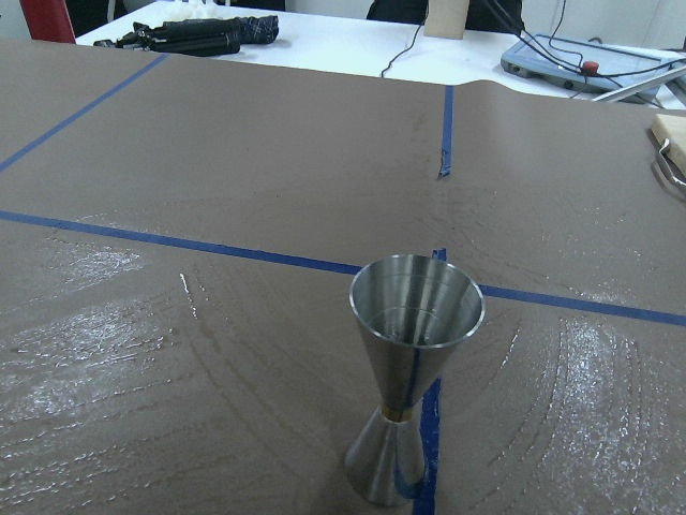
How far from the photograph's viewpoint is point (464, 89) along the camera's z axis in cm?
65.1

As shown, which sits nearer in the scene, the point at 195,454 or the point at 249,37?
the point at 195,454

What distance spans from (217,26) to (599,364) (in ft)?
3.161

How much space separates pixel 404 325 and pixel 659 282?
0.895 feet

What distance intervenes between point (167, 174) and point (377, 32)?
0.913 m

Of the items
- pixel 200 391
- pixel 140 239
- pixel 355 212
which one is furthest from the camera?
pixel 355 212

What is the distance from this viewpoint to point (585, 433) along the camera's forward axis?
0.268m

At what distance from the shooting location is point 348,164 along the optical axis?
1.603 ft

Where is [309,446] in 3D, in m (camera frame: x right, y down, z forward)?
(-0.018, 0.096, 0.256)

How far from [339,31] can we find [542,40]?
18.24 inches

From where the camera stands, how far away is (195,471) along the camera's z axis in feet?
0.797

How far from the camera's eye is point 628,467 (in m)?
0.254

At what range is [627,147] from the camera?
0.543 meters

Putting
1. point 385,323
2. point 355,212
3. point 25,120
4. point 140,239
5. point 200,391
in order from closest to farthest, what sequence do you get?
point 385,323 < point 200,391 < point 140,239 < point 355,212 < point 25,120

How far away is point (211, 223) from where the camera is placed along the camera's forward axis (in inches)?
15.87

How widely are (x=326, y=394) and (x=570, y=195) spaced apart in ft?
1.032

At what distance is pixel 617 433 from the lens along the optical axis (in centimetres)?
26.9

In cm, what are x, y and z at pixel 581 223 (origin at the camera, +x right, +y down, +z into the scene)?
(20.3, -3.1, 42.6)

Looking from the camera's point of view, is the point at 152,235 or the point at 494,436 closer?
the point at 494,436

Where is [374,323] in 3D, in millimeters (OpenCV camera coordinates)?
(12, 24, 192)

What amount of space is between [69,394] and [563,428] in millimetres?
271

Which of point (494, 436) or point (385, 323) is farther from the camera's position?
point (494, 436)

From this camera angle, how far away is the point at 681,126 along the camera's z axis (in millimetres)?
551
